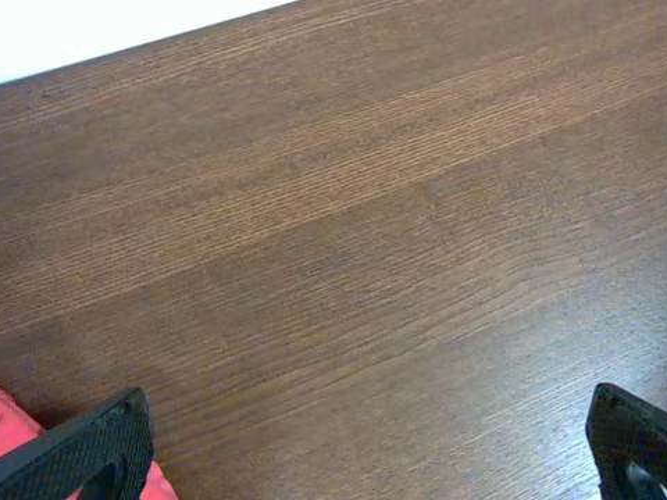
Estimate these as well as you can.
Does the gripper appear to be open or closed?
Open
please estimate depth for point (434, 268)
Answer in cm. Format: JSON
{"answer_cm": 29}
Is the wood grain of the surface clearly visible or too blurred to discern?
Clearly visible
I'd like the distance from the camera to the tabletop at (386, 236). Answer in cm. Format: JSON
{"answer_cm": 29}
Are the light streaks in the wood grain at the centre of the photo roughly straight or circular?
Roughly straight
